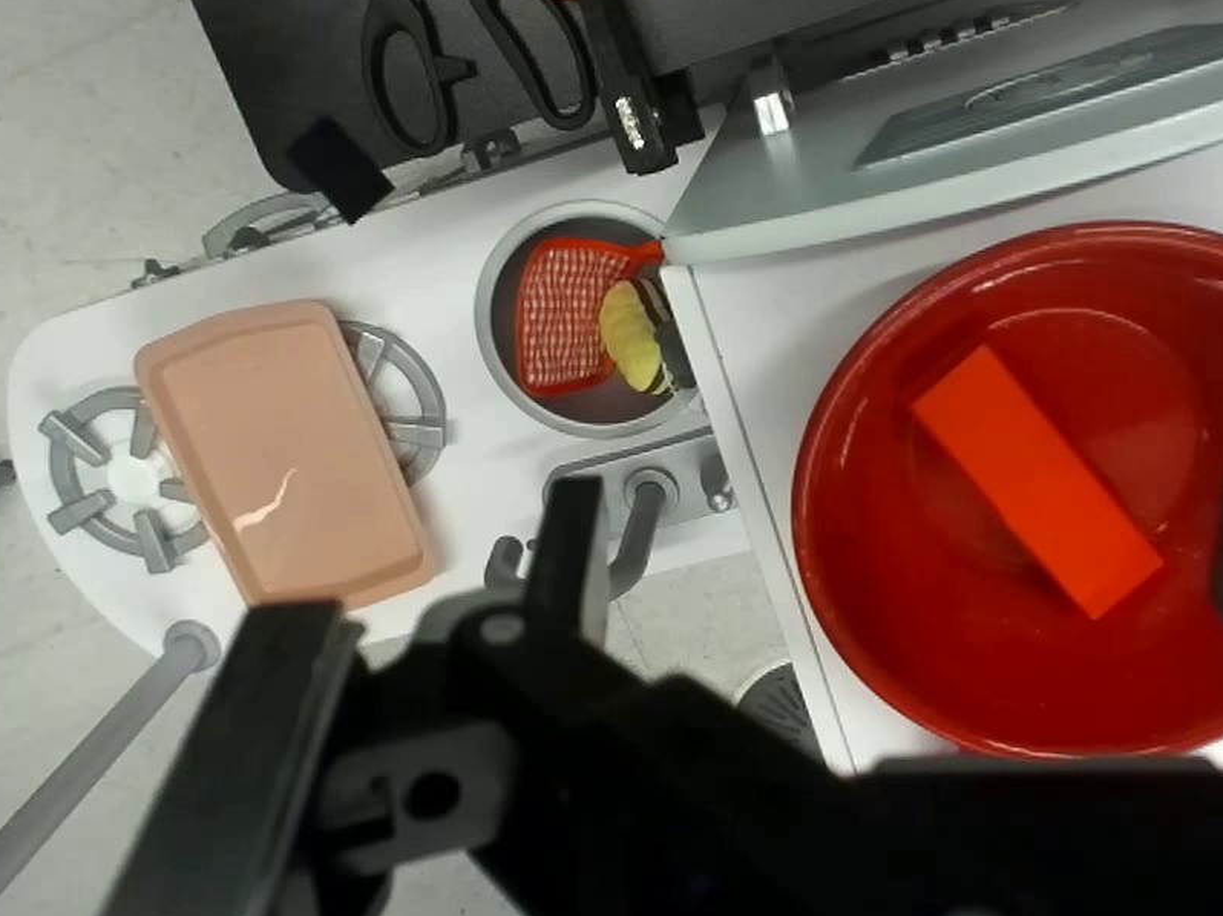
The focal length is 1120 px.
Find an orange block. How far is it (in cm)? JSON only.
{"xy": [978, 414], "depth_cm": 32.6}
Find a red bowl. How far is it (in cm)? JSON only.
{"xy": [1202, 368], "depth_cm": 33.0}
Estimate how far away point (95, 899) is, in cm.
158.0
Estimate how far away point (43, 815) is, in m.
0.69
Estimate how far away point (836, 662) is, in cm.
37.9
